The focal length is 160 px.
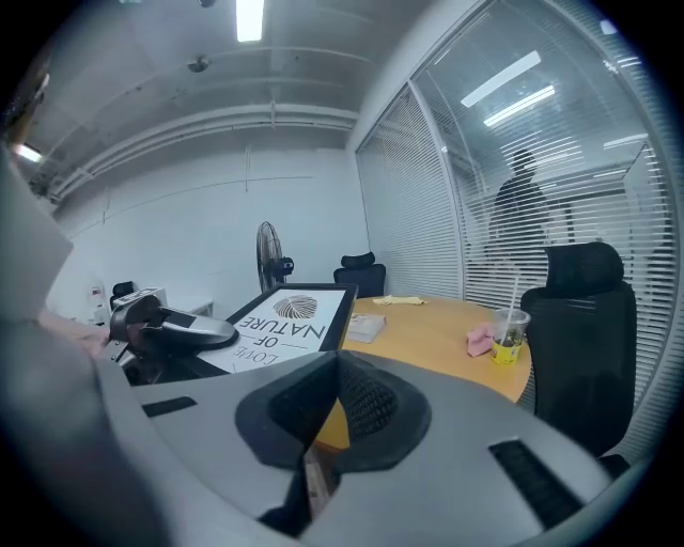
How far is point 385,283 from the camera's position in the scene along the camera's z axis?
161.7 cm

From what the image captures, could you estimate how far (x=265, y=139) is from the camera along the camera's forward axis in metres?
1.680

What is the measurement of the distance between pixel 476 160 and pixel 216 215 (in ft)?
7.782

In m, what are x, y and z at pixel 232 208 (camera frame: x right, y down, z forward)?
(-1.268, -0.715, 1.614)

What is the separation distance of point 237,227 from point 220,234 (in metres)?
0.221

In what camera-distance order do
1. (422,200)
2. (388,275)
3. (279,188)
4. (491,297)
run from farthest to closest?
(279,188) → (388,275) → (422,200) → (491,297)

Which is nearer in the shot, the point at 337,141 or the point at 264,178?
the point at 264,178

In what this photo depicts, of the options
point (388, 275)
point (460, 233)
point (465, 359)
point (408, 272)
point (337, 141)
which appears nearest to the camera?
point (465, 359)

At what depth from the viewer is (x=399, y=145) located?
110.1 cm

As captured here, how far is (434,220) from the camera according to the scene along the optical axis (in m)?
0.954

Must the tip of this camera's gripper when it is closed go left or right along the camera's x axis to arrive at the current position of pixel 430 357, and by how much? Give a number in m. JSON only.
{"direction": "right", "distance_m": 0.249}

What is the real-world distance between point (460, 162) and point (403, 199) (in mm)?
527

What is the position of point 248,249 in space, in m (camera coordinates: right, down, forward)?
(-1.050, -0.234, 1.679)

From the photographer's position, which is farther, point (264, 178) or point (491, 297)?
point (264, 178)

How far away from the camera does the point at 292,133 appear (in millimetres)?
1780

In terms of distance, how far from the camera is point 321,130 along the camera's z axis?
1895mm

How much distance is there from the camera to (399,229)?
4.293ft

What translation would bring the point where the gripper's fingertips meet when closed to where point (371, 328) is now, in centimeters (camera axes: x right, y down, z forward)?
(11.3, 15.2, 43.8)

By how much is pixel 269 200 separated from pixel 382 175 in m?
1.280

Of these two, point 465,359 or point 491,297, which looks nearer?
point 465,359

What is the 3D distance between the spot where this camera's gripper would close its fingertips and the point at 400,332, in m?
0.525

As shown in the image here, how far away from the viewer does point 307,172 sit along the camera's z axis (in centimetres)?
184.5

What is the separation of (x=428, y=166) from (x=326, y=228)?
127.2 cm

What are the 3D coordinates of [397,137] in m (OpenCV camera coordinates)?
(0.467, -1.116, 1.093)

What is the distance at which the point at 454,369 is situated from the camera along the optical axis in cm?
30.6

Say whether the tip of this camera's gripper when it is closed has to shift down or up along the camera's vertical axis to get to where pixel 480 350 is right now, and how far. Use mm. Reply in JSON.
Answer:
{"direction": "down", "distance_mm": 165}

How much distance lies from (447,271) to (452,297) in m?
0.164
